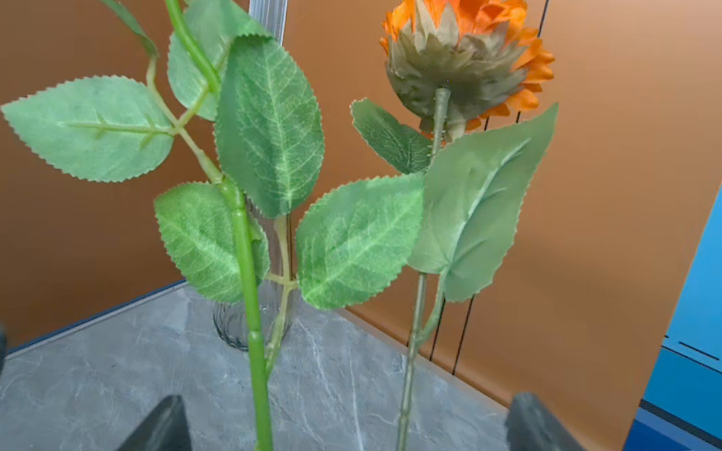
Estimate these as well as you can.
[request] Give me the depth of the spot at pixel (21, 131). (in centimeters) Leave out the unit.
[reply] 14.4
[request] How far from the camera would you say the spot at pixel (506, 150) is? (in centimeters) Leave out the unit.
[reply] 20.5
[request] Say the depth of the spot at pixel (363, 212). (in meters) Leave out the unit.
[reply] 0.152
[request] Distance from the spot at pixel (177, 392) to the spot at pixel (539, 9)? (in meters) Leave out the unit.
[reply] 0.570
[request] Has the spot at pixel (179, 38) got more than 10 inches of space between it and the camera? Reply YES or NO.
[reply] NO
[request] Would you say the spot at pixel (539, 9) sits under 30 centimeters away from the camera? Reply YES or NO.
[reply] NO
